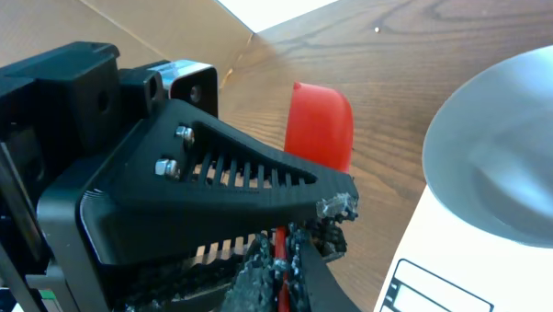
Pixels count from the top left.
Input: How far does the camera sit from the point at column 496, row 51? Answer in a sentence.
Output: In camera coordinates, the point at column 496, row 51 has a depth of 28.9 cm.
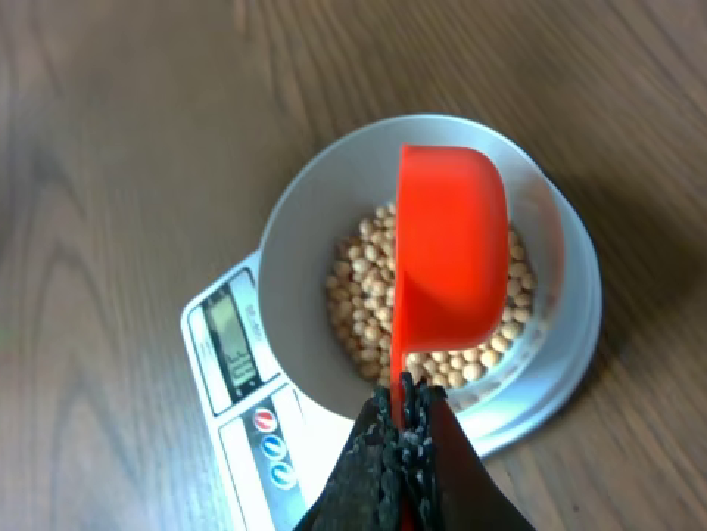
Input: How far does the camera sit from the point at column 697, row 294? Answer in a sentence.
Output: In camera coordinates, the point at column 697, row 294 has a depth of 19.9 cm.
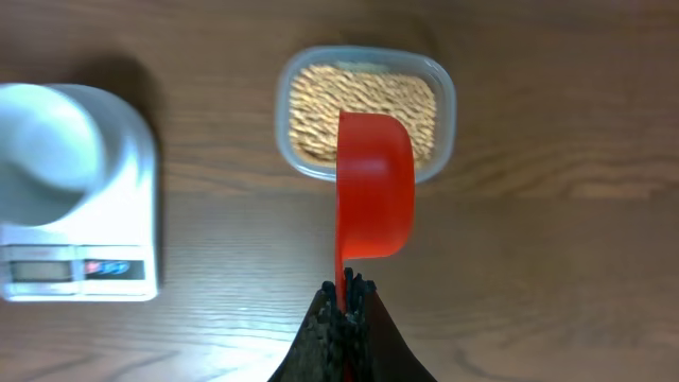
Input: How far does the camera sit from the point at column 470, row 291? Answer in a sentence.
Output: In camera coordinates, the point at column 470, row 291 has a depth of 39.9 cm.
